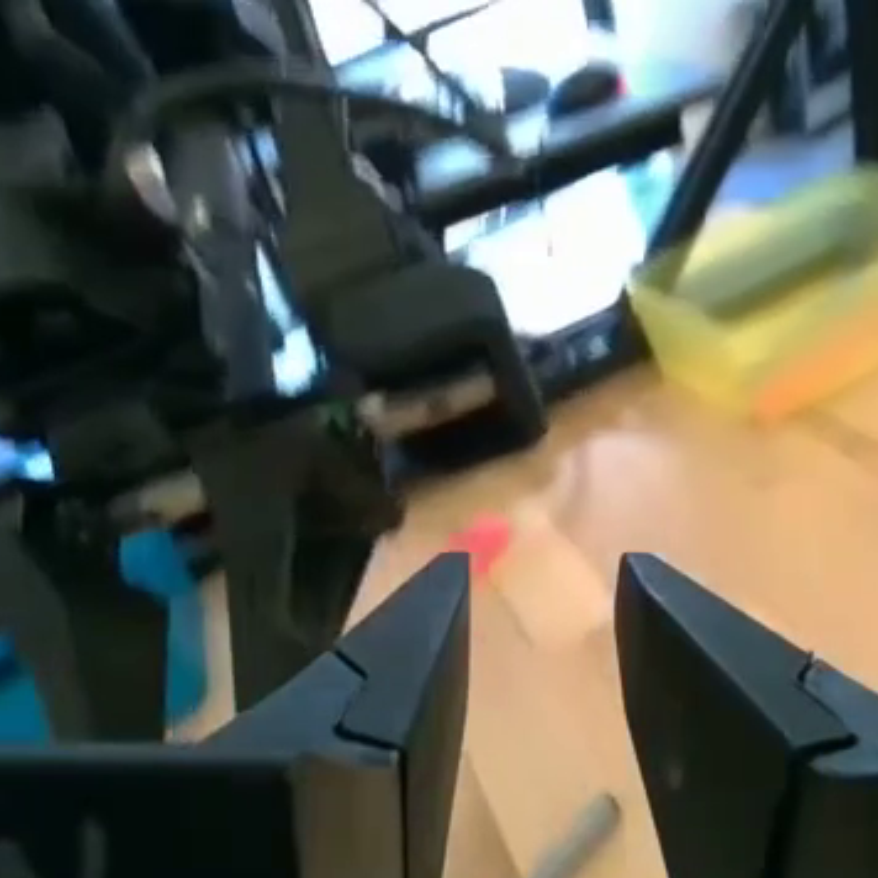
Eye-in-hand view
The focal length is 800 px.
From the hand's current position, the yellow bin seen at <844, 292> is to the right.
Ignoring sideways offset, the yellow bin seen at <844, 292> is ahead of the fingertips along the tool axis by 13 inches.
